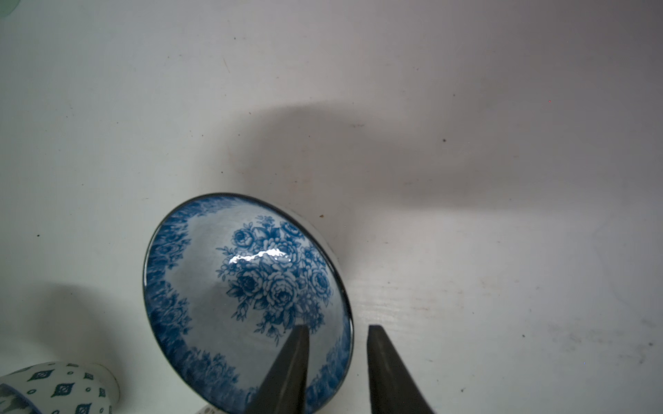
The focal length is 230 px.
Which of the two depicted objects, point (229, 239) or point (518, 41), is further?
point (229, 239)

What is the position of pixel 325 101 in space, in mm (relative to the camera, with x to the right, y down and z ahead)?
(-4, -58, 139)

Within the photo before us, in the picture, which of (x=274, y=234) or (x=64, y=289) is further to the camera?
(x=64, y=289)

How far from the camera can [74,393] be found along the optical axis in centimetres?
19.4

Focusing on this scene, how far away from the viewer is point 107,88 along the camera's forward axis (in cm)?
17.4

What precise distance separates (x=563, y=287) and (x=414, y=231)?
84mm

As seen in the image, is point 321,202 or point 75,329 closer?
point 321,202

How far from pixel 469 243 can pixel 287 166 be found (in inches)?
4.70

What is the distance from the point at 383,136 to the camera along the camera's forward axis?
13.6 centimetres

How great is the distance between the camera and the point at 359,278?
156 mm

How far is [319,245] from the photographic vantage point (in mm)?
95

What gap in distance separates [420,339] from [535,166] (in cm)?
11.7

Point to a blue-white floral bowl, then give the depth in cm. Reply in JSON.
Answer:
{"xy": [247, 293], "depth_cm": 16.4}

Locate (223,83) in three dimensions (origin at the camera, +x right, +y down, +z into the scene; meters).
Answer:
(-0.071, -0.075, 0.152)

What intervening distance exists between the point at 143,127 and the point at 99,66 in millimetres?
53

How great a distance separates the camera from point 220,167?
164 mm

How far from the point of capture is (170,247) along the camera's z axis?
12.9cm

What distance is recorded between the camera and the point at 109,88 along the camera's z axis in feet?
0.571
